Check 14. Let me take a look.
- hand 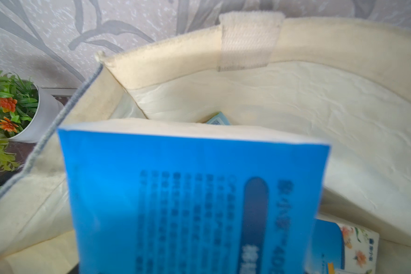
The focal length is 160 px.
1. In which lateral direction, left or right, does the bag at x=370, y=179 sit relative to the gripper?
For the bag at x=370, y=179, it's right.
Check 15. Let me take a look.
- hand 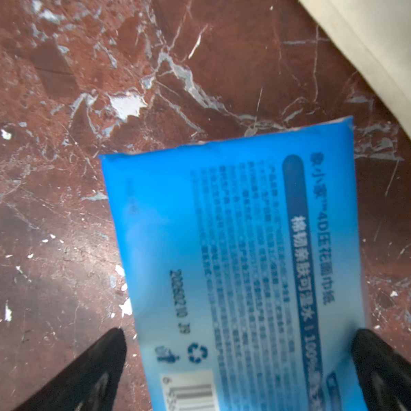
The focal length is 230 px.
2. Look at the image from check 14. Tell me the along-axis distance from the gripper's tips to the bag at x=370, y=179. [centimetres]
Roughly 5.7 centimeters.
